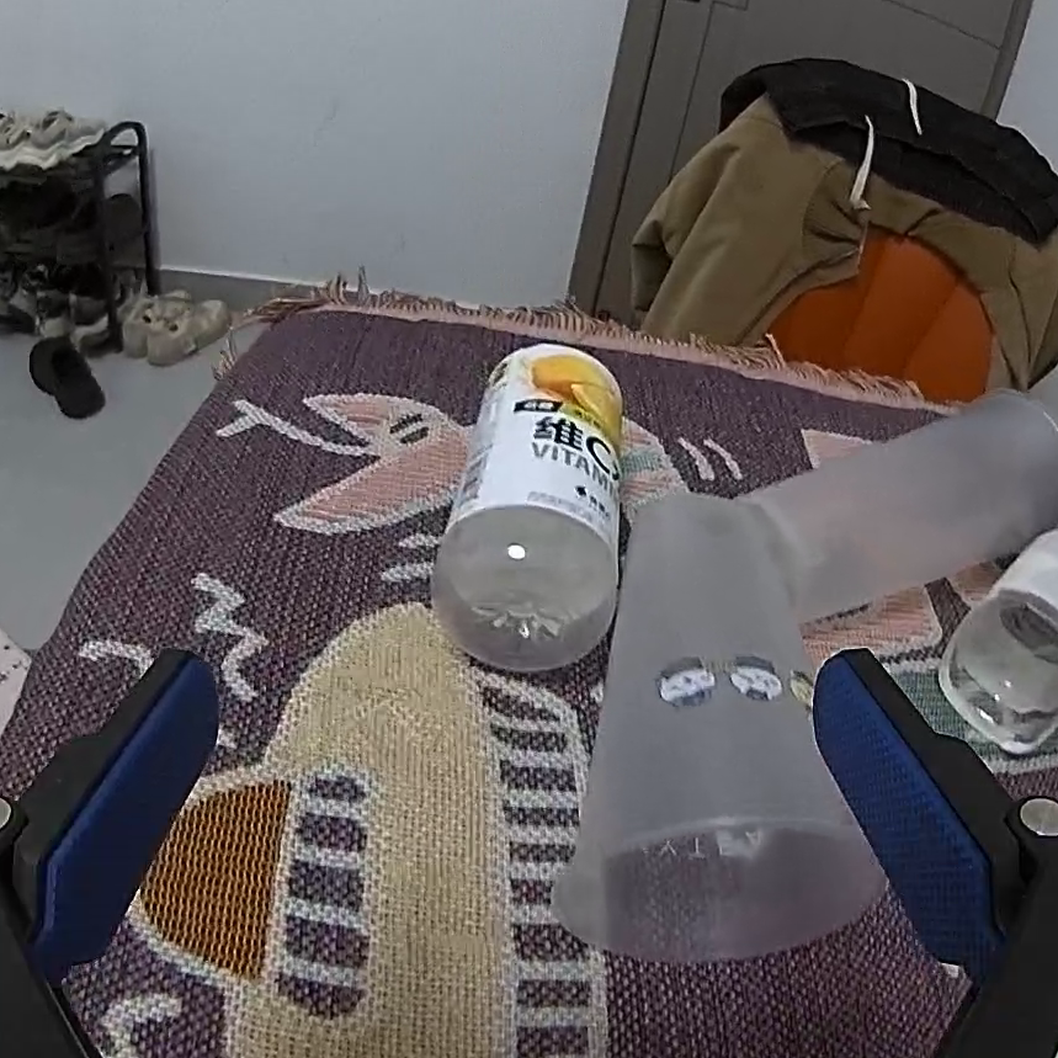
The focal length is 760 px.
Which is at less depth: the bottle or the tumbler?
The bottle sits closer.

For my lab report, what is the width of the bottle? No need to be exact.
About 6cm.

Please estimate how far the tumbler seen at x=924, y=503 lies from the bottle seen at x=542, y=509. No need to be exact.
Looks like 17cm.

